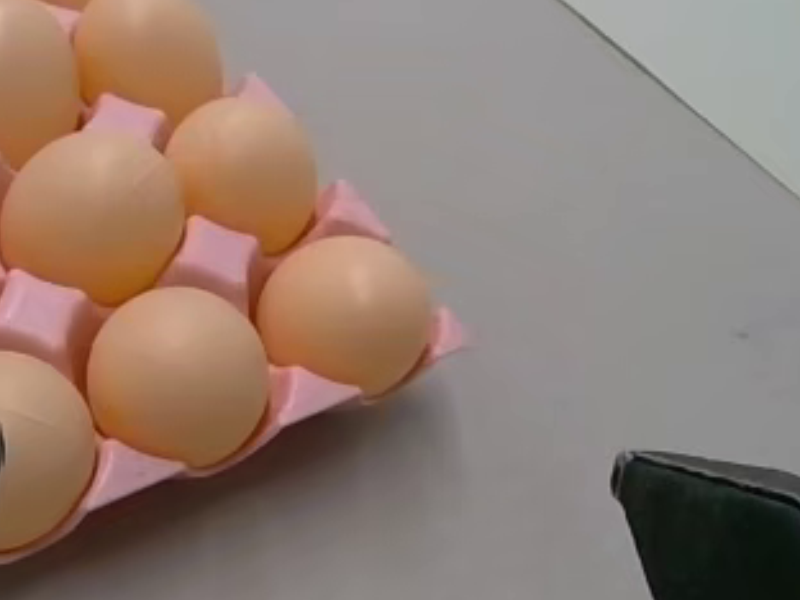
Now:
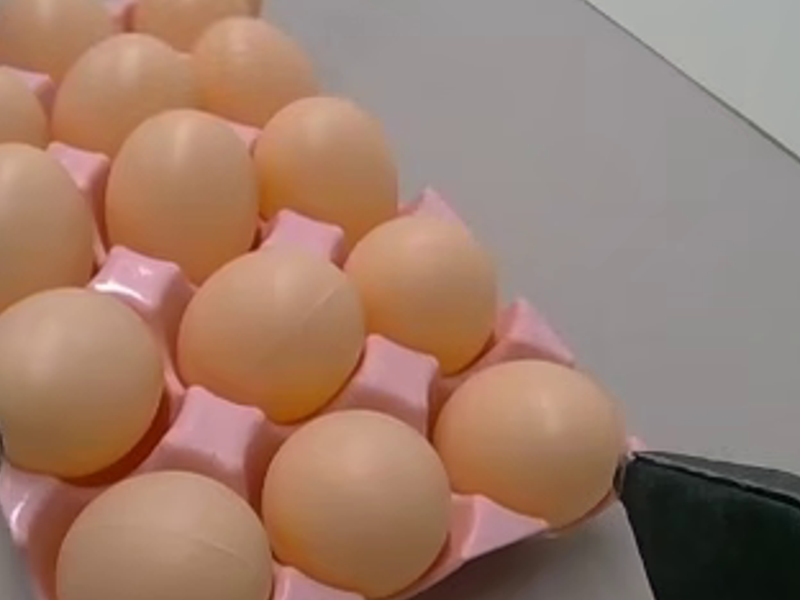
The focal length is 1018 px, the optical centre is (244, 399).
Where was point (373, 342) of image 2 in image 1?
[193, 223]
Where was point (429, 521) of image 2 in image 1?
[248, 392]
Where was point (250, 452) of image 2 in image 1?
[72, 332]
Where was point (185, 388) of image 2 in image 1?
[7, 271]
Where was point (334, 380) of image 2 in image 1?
[155, 261]
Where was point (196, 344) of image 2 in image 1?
[16, 228]
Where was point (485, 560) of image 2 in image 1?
[303, 426]
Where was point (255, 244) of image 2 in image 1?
[76, 128]
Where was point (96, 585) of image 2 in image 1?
out of view
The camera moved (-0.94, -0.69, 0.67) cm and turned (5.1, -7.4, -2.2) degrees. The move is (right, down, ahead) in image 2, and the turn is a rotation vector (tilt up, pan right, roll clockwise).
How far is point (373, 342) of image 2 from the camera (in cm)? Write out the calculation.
Same point in image 1: (193, 223)
Lens distortion: small
Corrected for the turn = (193, 223) rotated by (-5.1, 7.4, 2.2) degrees = (330, 316)
Shift in x = 330 - 373 = -43 px
Pixels from centre = 330 - 244 = 86 px
Depth = (focal length × move right - pixels from centre × move ahead) / shift = (1018 × (-0.94) - 86 × 0.67) / (-43) = (-956.92 - 57.62) / (-43) = -1014.54 / (-43) = 23.6 cm
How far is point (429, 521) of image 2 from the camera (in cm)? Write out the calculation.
Same point in image 1: (248, 392)
Lens distortion: small
Corrected for the turn = (248, 392) rotated by (-5.1, 7.4, 2.2) degrees = (379, 486)
Shift in x = 379 - 429 = -50 px
Pixels from centre = 379 - 244 = 135 px
Depth = (focal length × move right - pixels from centre × move ahead) / shift = (1018 × (-0.94) - 135 × 0.67) / (-50) = (-956.92 - 90.45) / (-50) = -1047.37 / (-50) = 20.9 cm
